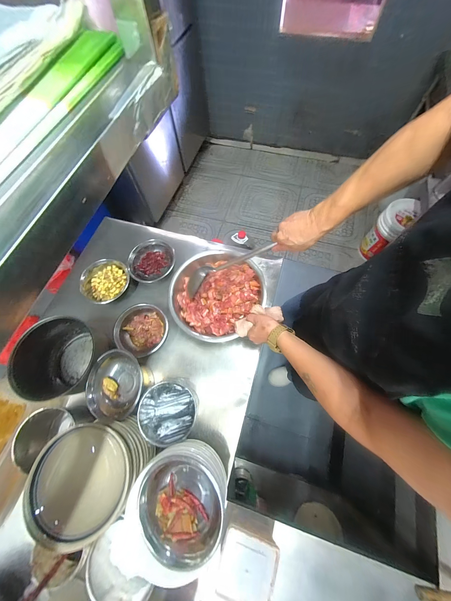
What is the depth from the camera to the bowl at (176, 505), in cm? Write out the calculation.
Opposite edges: (180, 454), (180, 570)
True size across the line of sight: about 24.2 cm
Size in pixels = 570 - 454 = 116 px
Focal length: about 210 px
Distance from the camera = focal length * true size / size in pixels = 210 * 24.2 / 116 = 43.8 cm
